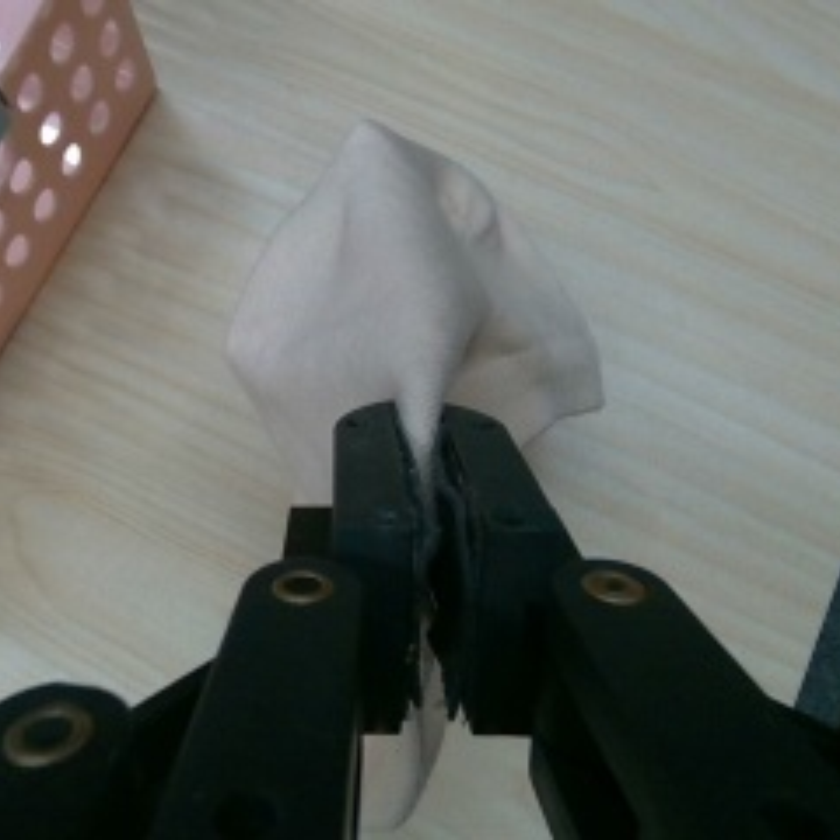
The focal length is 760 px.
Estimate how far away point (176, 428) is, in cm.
21.9
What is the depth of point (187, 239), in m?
0.232
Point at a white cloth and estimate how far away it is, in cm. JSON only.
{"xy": [404, 306], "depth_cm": 12.1}
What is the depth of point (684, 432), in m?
0.216
